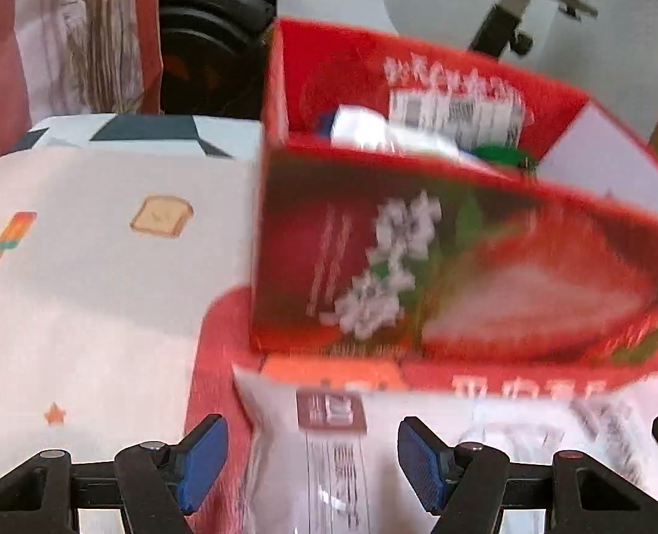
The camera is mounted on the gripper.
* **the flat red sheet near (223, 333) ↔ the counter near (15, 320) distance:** 5.2 inches
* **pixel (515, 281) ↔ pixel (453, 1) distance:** 41.3 inches
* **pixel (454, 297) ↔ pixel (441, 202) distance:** 2.4 inches
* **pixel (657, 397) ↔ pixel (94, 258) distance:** 15.8 inches
